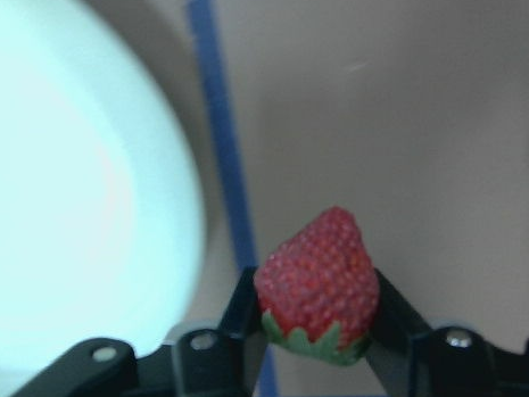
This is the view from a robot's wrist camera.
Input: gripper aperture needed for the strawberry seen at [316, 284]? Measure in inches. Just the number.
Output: 1.1
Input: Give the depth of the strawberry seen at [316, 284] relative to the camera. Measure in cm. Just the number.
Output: 11.8
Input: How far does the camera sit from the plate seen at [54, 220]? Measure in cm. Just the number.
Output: 20.3
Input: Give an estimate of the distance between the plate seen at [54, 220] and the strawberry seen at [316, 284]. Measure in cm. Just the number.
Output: 12.7
